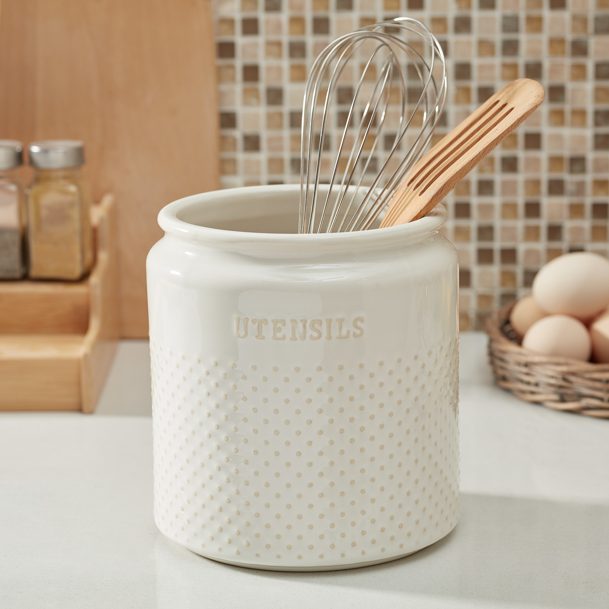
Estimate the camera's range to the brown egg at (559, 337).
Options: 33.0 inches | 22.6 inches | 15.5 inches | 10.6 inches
33.0 inches

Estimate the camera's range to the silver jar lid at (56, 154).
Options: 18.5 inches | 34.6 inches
34.6 inches

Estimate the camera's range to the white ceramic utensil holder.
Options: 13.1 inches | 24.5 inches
24.5 inches

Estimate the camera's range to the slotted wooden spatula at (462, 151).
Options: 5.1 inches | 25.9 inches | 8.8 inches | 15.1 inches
25.9 inches

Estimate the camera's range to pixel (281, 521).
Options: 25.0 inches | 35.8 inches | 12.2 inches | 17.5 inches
25.0 inches

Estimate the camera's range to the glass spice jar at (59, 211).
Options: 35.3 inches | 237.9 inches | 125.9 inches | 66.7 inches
35.3 inches

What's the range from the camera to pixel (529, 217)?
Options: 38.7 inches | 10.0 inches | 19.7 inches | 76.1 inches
38.7 inches

